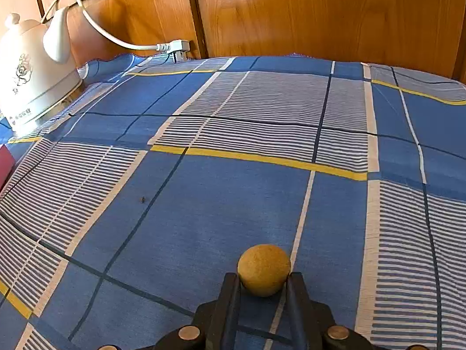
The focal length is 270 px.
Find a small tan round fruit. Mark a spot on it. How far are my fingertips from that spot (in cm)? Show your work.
Where the fingertips would meet: pixel (264, 283), depth ≈ 12.9 cm
Small tan round fruit: pixel (264, 264), depth ≈ 11.5 cm
Ahead = object depth - fingertip depth = 11.5 - 12.9 = -1.4 cm
Right of the fingertips ≈ 0.0 cm
Down from the fingertips ≈ -1.3 cm
Straight-line distance = sqrt(ahead^2 + right^2 + down^2) = sqrt((-1.4)^2 + 0.0^2 + (-1.3)^2) = 1.9 cm
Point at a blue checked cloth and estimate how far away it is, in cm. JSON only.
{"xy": [447, 220], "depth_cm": 13.8}
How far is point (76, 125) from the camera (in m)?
0.25
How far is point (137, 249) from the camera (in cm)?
14.1
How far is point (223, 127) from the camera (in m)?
0.21
